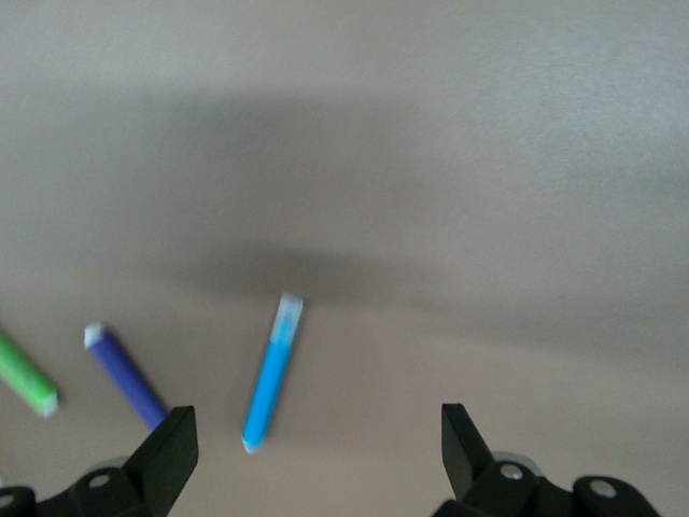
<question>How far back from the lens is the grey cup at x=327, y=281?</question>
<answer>Grey cup not found.</answer>
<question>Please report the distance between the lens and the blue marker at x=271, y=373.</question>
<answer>Approx. 0.288m.</answer>
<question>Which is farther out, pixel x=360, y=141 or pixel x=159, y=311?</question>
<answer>Pixel x=159, y=311.</answer>
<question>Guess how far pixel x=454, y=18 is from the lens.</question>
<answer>Approx. 0.212m.</answer>
